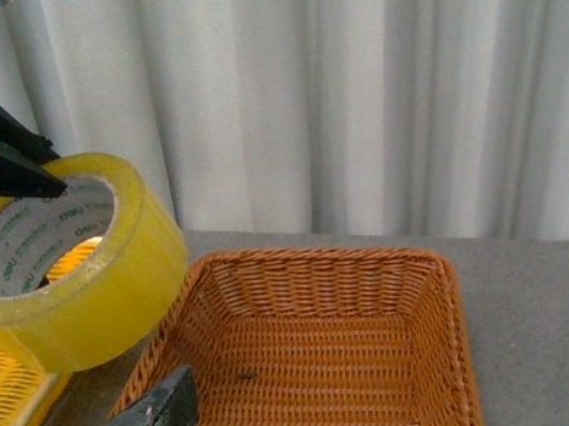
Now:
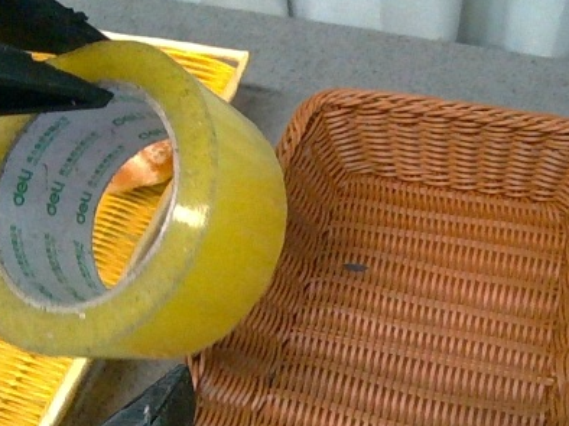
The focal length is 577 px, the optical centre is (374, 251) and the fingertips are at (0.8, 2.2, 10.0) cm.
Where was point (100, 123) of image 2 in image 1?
[50, 217]
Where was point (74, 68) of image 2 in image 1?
[44, 168]
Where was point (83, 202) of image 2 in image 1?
[27, 280]
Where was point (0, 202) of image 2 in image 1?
out of view
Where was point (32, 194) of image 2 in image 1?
out of view
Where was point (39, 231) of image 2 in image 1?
out of view
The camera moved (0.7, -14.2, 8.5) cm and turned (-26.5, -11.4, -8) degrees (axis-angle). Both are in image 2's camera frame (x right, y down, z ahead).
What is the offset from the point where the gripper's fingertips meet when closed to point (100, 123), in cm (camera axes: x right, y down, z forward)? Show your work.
Match in image 1: (50, 217)
Lens distortion: small
With the camera's turn undone = (50, 217) rotated by (26.5, 11.4, 8) degrees = (178, -106)
Parallax in y = -106 - 123 = -229 px
Pixels from centre = -106 - 251 = -357 px
Depth = (focal length · move down - pixels from centre · move ahead) / parallax = (577 · (-14.2) - (-357) · 8.5) / (-229) = (-8193.4 - (-3034.5)) / (-229) = -5158.9 / (-229) = 22.5 cm
Right of the camera = (x - centre x) · depth / focal length = (100 - 374) · 22.5 / 577 = -10.7 cm
Down from the camera = (y - centre y) · depth / focal length = (123 - 251) · 22.5 / 577 = -5.0 cm
From the fingertips = (right, down, depth) - fingertips = (-10.7, -5.0, 22.5) - (0.8, 2.2, 10.0) = (-11.5, -7.2, 12.5) cm
Would the fingertips close on that exact spot? no
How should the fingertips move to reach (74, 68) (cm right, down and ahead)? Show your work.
Match in image 1: (44, 168)
Lens distortion: small
With the camera's turn undone = (44, 168) rotated by (26.5, 11.4, 8) degrees = (168, -170)
Parallax in y = -170 - 68 = -238 px
Pixels from centre = -170 - 251 = -421 px
Depth = (focal length · move down - pixels from centre · move ahead) / parallax = (577 · (-14.2) - (-421) · 8.5) / (-238) = (-8193.4 - (-3578.5)) / (-238) = -4614.9 / (-238) = 19.4 cm
Right of the camera = (x - centre x) · depth / focal length = (74 - 374) · 19.4 / 577 = -10.1 cm
Down from the camera = (y - centre y) · depth / focal length = (68 - 251) · 19.4 / 577 = -6.2 cm
From the fingertips = (right, down, depth) - fingertips = (-10.1, -6.2, 19.4) - (0.8, 2.2, 10.0) = (-10.9, -8.4, 9.4) cm
Would the fingertips close on that exact spot? no
